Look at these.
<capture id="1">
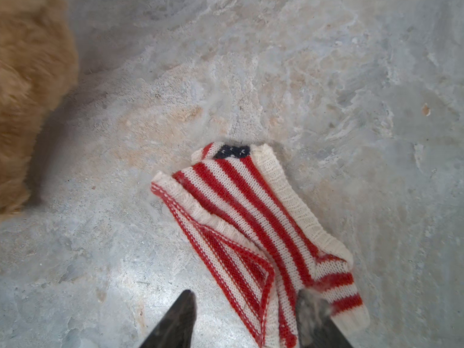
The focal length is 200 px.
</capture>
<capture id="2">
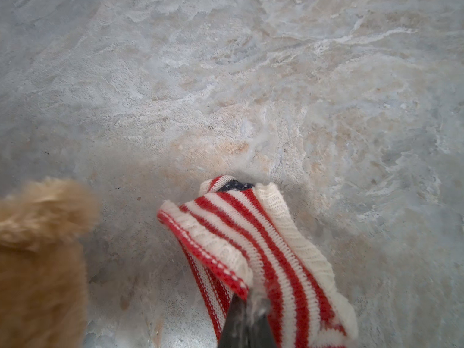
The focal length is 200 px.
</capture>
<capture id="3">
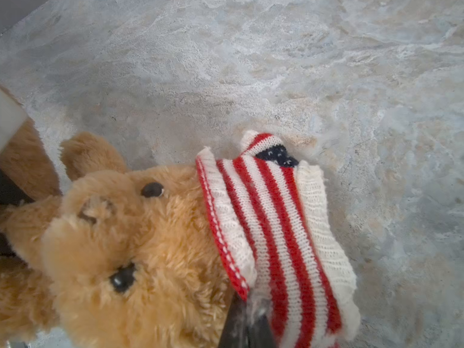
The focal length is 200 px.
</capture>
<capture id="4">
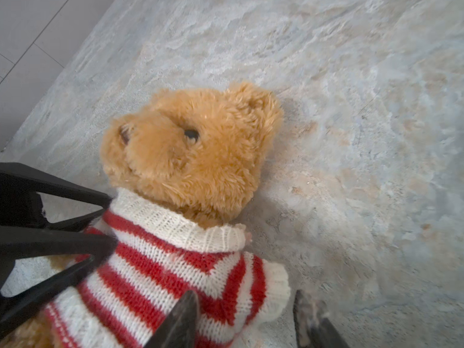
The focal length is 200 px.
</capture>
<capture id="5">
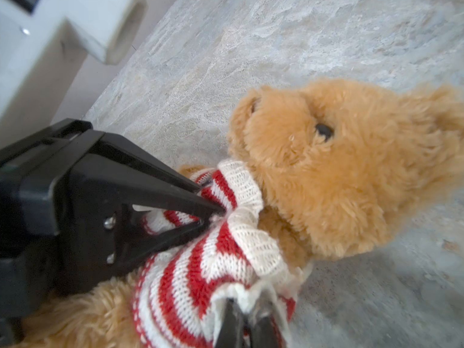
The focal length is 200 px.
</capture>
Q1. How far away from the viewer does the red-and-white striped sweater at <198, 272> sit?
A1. The depth is 9.4 cm.

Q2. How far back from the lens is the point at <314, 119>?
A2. I'd estimate 10.9 cm.

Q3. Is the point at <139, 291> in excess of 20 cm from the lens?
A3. no

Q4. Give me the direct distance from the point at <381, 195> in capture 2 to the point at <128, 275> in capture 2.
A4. It's about 25.4 cm.

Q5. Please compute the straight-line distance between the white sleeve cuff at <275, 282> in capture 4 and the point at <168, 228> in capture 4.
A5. Estimated: 6.7 cm.

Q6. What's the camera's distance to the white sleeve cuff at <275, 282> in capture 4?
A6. 11.1 cm from the camera.

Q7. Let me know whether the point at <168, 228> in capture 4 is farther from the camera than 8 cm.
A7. yes

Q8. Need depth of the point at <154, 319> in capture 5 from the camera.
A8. Looks like 9.3 cm.

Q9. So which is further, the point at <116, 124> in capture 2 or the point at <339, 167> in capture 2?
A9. The point at <116, 124> in capture 2 is further away.

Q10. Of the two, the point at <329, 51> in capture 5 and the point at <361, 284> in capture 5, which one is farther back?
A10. That's the point at <329, 51> in capture 5.

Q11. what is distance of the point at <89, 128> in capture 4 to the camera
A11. 35.1 cm.

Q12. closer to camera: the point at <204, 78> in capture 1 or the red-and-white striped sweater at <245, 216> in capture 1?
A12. Going with the red-and-white striped sweater at <245, 216> in capture 1.

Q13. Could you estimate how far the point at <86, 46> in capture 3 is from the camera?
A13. That's 35.3 cm.

